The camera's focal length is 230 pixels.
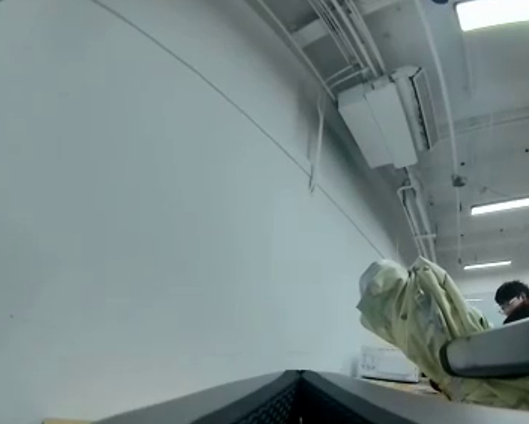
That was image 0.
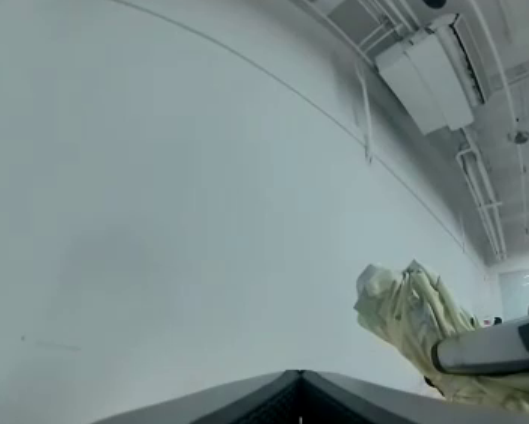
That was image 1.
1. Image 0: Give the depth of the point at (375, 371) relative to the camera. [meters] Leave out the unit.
1.23
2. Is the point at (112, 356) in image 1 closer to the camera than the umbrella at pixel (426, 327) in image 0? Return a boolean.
false
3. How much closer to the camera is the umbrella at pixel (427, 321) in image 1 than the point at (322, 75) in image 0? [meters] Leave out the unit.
1.75
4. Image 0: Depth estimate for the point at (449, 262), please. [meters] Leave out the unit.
4.71
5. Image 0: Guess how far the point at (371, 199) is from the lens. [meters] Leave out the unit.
2.73
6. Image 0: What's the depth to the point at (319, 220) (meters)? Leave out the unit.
1.52
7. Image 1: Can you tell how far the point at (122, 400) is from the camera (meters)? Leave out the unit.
0.33
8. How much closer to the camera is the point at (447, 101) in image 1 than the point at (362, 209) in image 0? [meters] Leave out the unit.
0.81
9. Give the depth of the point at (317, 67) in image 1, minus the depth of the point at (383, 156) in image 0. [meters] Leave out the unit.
-0.77
